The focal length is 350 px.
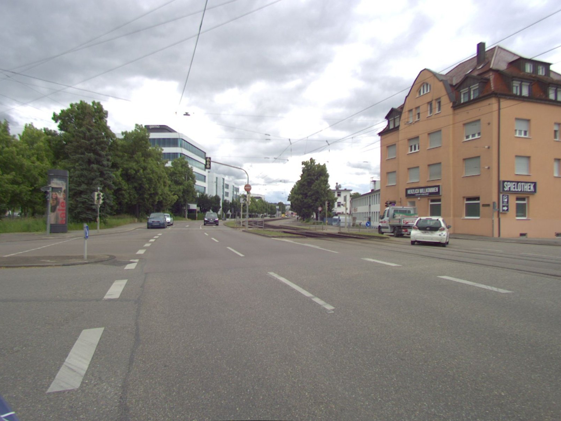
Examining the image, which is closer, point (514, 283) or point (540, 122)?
point (514, 283)

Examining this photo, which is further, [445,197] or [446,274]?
[445,197]

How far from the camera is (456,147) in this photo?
111 ft

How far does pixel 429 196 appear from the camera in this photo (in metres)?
36.9

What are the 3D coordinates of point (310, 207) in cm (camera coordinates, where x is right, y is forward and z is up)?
(586, 7123, 60)

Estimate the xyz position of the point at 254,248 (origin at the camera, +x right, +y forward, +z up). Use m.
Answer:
(-0.96, 12.47, -1.33)

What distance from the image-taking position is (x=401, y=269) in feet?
25.5

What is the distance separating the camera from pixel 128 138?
154ft

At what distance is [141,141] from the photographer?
48171mm

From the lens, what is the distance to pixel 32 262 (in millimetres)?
9192

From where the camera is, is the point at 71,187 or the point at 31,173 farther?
the point at 31,173

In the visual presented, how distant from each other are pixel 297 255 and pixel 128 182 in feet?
138

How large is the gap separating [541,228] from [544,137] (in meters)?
7.88

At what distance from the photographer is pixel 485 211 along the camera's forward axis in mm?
30959

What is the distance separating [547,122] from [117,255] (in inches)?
1471

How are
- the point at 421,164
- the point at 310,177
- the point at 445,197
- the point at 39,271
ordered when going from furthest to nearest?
the point at 310,177 → the point at 421,164 → the point at 445,197 → the point at 39,271

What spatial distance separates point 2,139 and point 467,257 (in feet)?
185

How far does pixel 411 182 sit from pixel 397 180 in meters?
2.81

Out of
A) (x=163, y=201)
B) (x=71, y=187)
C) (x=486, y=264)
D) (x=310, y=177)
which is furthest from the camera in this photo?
(x=310, y=177)

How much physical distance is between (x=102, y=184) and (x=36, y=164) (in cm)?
2235

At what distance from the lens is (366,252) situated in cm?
1135

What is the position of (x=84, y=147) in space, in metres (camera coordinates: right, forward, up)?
(-19.05, 32.70, 5.89)

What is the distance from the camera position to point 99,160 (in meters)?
33.3
